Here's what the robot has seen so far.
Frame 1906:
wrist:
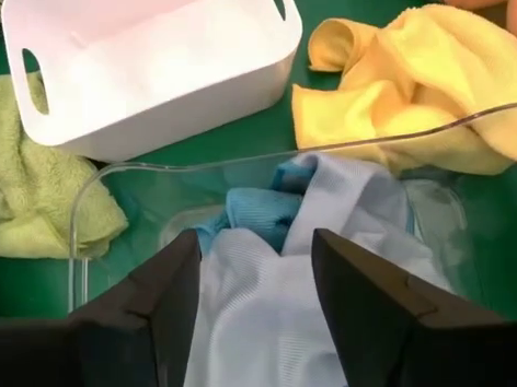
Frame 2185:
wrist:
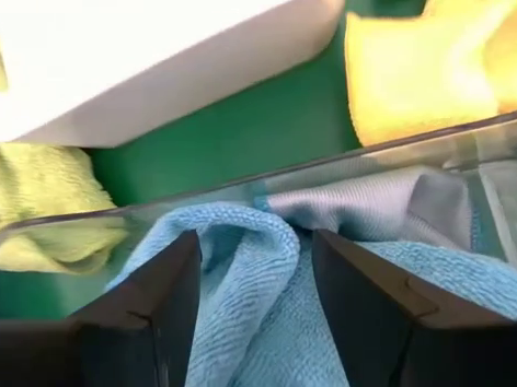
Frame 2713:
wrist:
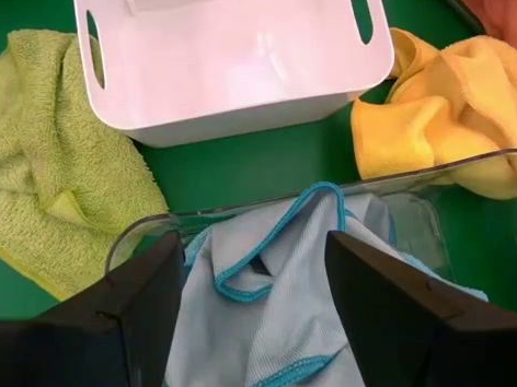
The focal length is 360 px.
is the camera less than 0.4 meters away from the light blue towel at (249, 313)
yep
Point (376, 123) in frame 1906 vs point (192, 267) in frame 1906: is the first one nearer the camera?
nope
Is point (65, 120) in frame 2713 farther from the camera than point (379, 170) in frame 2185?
yep
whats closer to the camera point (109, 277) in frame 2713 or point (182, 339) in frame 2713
point (109, 277) in frame 2713
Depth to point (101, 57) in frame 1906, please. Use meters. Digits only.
0.317
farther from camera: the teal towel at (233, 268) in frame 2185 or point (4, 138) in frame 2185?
point (4, 138) in frame 2185
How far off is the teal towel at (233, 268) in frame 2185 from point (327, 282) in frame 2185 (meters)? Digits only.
0.044
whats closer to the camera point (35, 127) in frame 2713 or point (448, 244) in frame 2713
point (35, 127) in frame 2713
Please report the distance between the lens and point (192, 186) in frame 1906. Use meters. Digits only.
0.294
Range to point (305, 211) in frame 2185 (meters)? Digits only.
0.136
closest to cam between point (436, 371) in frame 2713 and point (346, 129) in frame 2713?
point (436, 371) in frame 2713
